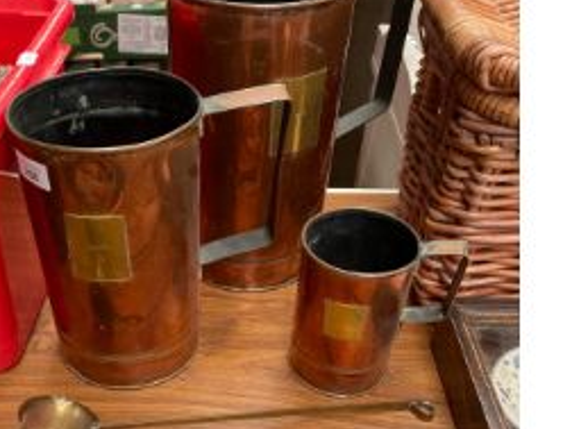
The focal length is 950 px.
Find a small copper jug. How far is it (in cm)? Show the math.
Pixel: (359, 296)
Edge pixels: (314, 387), (398, 219)
Size in pixels = √((398 − 314)² + (387 − 219)²) = 188 px
Real size ≈ 14.2 cm
Depth = focal length × real size ÷ size in pixels = 950 × 14.2 ÷ 188 = 71.8 cm
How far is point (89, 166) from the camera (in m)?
0.610
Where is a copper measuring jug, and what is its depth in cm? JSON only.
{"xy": [278, 48], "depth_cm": 69.8}
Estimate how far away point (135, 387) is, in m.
0.757
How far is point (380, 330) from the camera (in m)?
0.703
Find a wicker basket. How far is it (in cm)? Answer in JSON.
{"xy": [466, 128], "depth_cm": 69.8}
